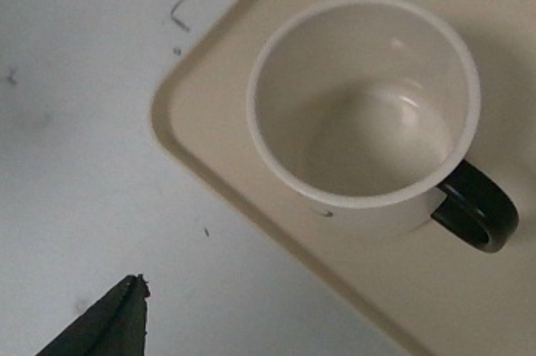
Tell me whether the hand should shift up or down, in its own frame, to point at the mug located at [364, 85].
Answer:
Down.
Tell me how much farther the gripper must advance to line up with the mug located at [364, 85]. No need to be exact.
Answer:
About 227 mm.
